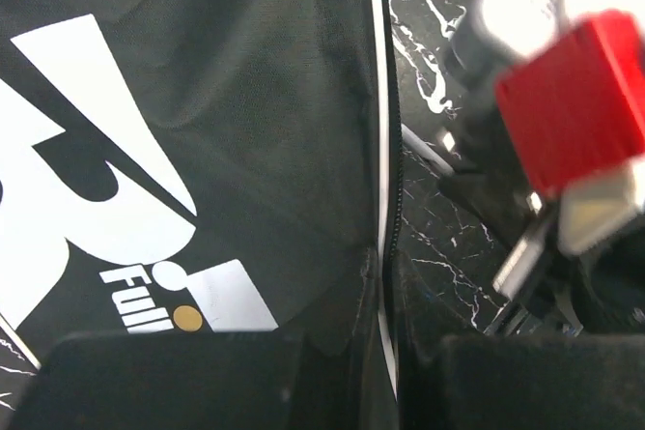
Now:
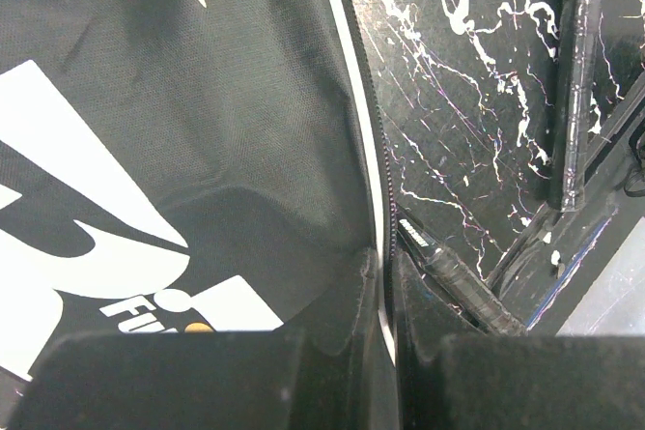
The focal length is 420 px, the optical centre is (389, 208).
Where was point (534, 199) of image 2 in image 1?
hidden
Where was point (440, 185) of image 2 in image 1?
[427, 246]
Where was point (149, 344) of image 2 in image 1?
on the gripper
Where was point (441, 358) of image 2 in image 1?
on the gripper
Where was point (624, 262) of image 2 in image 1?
hidden
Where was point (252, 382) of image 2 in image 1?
on the gripper
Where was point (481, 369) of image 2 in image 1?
on the gripper
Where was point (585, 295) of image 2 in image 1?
hidden
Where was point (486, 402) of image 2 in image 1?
on the gripper
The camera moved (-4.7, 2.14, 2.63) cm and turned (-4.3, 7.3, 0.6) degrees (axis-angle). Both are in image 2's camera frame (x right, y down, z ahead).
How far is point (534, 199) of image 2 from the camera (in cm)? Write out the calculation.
Same point in image 1: hidden, so can't triangulate
Depth ≈ 35.4 cm
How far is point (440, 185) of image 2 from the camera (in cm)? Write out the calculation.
Same point in image 1: (427, 246)
Lens distortion: small
Without the rotation = (427, 246) rotated by (4.3, -7.3, -0.6) degrees = (374, 214)
Shift in x = 374 - 440 = -66 px
Pixels from centre = 374 - 389 = -15 px
Depth = (focal length * move right - pixels from centre * move ahead) / shift = (420 * (-4.7) - (-15) * 2.63) / (-66) = (-1974 - (-39.45)) / (-66) = -1934.55 / (-66) = 29.3 cm
